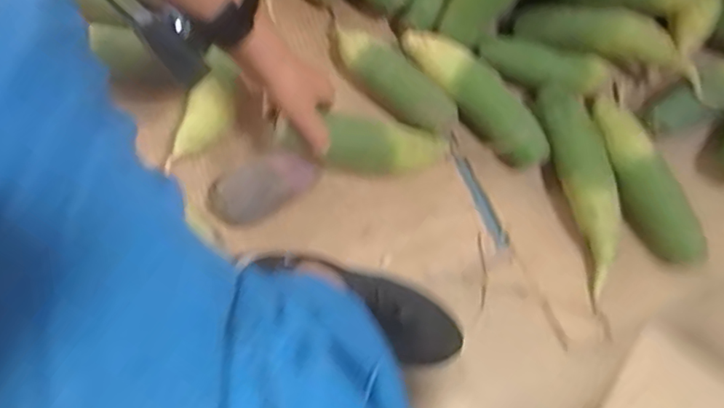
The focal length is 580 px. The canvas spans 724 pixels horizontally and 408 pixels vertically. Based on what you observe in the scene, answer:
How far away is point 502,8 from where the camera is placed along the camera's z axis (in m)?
0.75

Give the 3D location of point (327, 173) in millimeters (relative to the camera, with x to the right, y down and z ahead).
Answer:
(-40, -36, 676)

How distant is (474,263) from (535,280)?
0.07 metres

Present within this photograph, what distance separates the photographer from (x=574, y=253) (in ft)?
2.18

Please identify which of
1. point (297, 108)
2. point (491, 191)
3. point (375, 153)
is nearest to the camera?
point (297, 108)

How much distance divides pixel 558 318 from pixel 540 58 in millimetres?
318

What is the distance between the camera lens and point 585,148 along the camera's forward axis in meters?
0.67

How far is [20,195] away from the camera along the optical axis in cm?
20.1

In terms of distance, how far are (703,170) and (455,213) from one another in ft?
1.05

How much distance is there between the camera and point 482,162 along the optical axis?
72.5cm

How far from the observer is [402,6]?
741mm

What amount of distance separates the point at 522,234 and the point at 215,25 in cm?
41.9

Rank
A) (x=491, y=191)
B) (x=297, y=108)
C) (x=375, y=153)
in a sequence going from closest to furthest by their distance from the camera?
(x=297, y=108), (x=375, y=153), (x=491, y=191)

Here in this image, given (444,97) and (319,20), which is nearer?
(444,97)

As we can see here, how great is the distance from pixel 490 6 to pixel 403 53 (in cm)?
13.7

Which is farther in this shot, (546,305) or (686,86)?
(686,86)

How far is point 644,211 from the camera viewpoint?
26.65 inches

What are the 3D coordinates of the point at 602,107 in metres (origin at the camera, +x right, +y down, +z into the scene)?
(0.292, -0.117, 0.723)

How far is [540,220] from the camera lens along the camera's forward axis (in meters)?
0.69

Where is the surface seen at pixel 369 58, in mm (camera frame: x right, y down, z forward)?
(8, -175, 704)

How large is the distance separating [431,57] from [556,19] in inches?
6.35

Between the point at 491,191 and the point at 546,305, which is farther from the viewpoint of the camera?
the point at 491,191

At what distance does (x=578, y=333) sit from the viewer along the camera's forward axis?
0.64 metres
